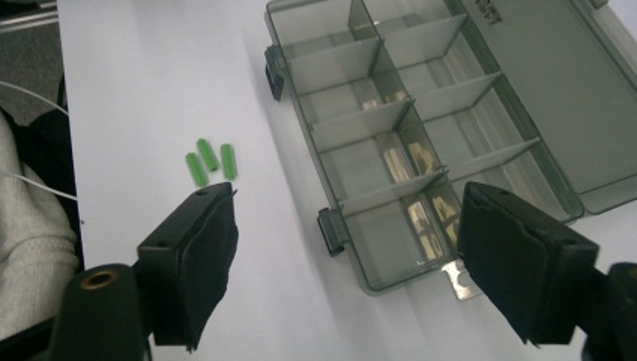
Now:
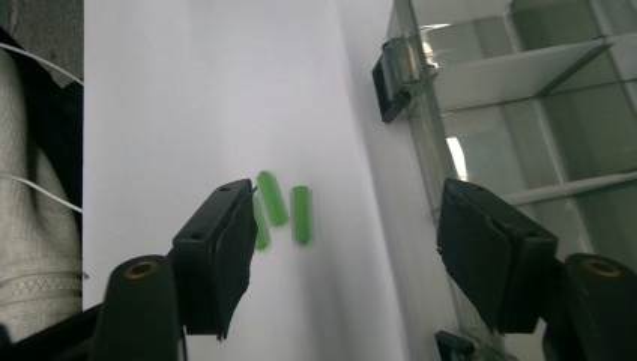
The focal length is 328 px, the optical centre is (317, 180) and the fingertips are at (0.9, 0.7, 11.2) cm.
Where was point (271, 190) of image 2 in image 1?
[207, 150]
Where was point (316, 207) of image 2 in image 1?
[237, 156]
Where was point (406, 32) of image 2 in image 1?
[274, 41]
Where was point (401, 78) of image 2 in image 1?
[275, 68]
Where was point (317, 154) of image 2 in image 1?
[235, 123]
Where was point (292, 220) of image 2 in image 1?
[222, 166]
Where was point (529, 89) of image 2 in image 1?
[361, 71]
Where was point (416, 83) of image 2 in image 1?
[284, 70]
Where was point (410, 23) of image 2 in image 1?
[275, 37]
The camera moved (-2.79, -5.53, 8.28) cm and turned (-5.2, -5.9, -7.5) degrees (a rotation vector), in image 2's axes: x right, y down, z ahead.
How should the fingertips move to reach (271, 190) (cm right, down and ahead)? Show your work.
Same point in image 1: (207, 150)
Lens distortion: small
Corrected for the turn = (207, 150) rotated by (5.2, 5.9, 7.5) degrees = (249, 109)
Parallax in y = 109 - 190 = -81 px
Pixels from centre = 109 - 180 = -71 px
Depth = (focal length × move down - pixels from centre × move ahead) / parallax = (328 × (-5.53) - (-71) × 8.28) / (-81) = (-1813.84 - (-587.88)) / (-81) = -1225.96 / (-81) = 15.1 cm
Right of the camera = (x - centre x) × depth / focal length = (271 - 317) × 15.1 / 328 = -2.1 cm
Down from the camera = (y - centre y) × depth / focal length = (190 - 180) × 15.1 / 328 = 0.5 cm
Offset = (right, down, depth) - fingertips = (-2.1, 0.5, 15.1) - (0.9, 0.7, 11.2) = (-3.0, -0.2, 3.9) cm
Between the fingers? no
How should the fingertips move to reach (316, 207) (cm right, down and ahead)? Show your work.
Same point in image 1: (237, 156)
Lens distortion: small
Corrected for the turn = (237, 156) rotated by (5.2, 5.9, 7.5) degrees = (277, 119)
Parallax in y = 119 - 207 = -88 px
Pixels from centre = 119 - 180 = -61 px
Depth = (focal length × move down - pixels from centre × move ahead) / parallax = (328 × (-5.53) - (-61) × 8.28) / (-88) = (-1813.84 - (-505.08)) / (-88) = -1308.76 / (-88) = 14.9 cm
Right of the camera = (x - centre x) × depth / focal length = (316 - 317) × 14.9 / 328 = 0.0 cm
Down from the camera = (y - centre y) × depth / focal length = (207 - 180) × 14.9 / 328 = 1.2 cm
Offset = (right, down, depth) - fingertips = (0.0, 1.2, 14.9) - (0.9, 0.7, 11.2) = (-0.9, 0.5, 3.7) cm
Between the fingers? no
